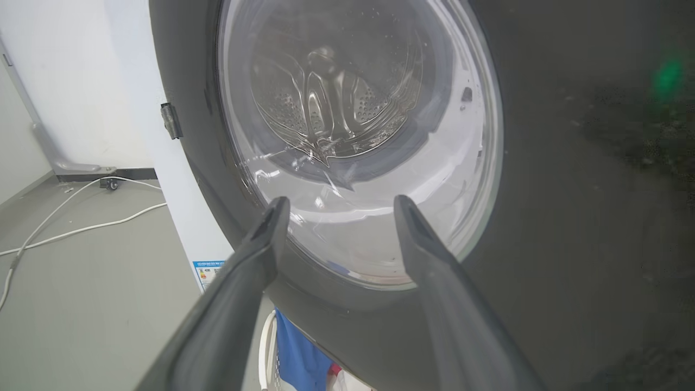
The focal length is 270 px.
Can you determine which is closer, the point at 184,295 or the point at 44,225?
the point at 184,295

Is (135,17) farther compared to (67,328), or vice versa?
(67,328)

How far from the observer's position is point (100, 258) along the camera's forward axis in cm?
72.7

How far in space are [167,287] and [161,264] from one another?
9.2cm

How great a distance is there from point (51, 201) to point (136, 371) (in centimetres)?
83.5

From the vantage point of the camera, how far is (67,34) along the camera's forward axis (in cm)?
74.8

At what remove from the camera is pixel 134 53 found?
0.331 meters

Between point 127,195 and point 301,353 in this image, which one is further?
point 127,195

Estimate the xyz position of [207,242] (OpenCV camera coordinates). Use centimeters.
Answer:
(-27.0, 10.4, 52.0)

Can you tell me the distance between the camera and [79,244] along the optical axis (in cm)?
76.7

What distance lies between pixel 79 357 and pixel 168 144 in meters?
0.506

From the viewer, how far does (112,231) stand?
82.1 centimetres

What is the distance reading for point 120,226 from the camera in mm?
839

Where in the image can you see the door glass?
[358,136]

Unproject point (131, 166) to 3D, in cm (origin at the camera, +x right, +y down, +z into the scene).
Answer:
(-83.2, -8.6, 102.2)

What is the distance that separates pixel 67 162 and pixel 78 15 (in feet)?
1.787

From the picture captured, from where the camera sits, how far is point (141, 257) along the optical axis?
74.1 cm

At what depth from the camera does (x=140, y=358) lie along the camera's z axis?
0.521 metres
